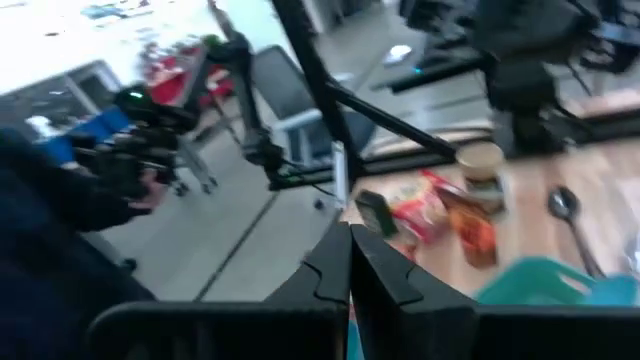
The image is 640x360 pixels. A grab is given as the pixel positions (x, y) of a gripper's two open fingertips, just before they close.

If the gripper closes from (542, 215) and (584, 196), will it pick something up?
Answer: Yes

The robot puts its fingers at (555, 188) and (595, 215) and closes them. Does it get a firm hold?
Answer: No

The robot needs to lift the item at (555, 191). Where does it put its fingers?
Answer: [[538, 206], [589, 205]]

